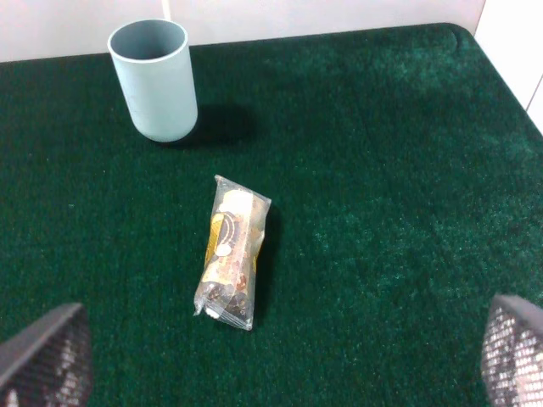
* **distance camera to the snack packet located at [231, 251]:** 40.9 cm
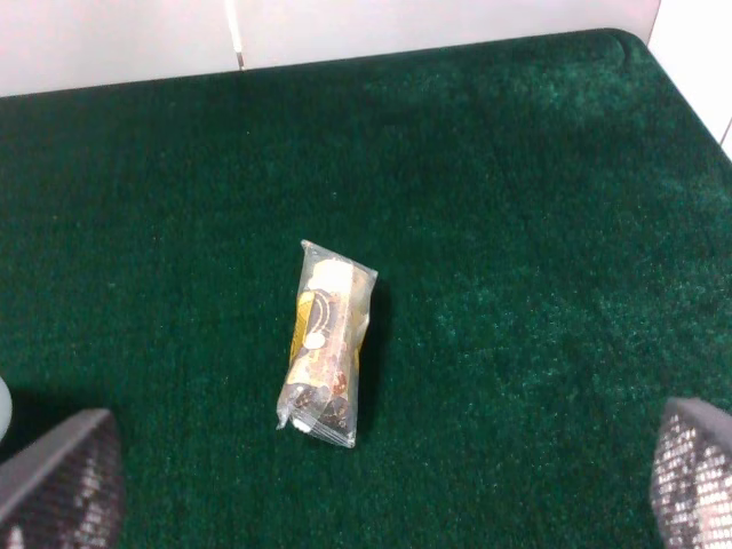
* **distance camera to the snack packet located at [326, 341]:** 41.2 cm
